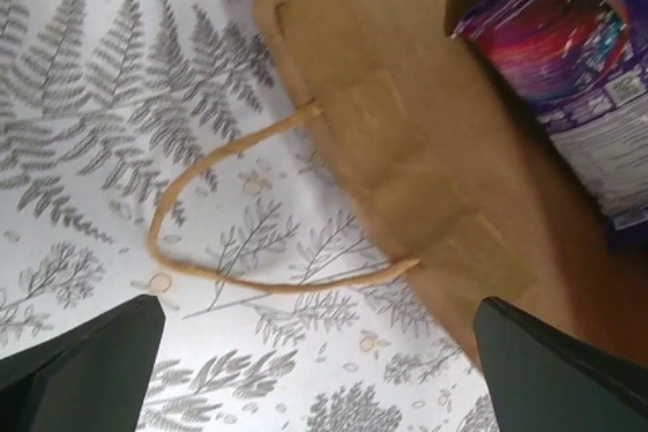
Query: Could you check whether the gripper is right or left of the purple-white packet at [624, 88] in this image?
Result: left
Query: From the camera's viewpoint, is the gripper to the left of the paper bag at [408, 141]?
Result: Yep.
